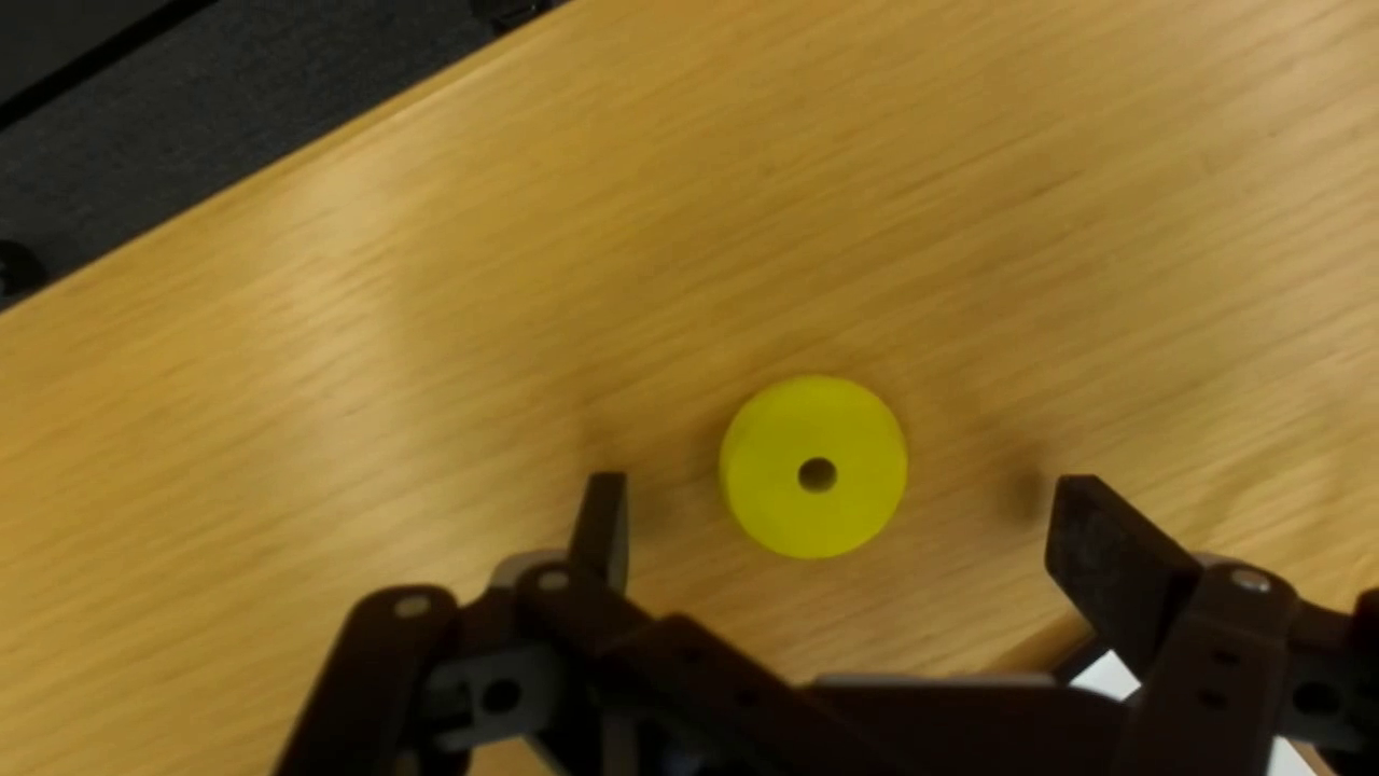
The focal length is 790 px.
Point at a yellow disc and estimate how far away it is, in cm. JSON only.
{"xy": [808, 441], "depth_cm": 14.7}
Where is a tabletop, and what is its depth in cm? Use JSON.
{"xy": [862, 194], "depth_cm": 14.8}
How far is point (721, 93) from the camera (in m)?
0.143
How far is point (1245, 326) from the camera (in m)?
0.157
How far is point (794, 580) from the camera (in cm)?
17.1
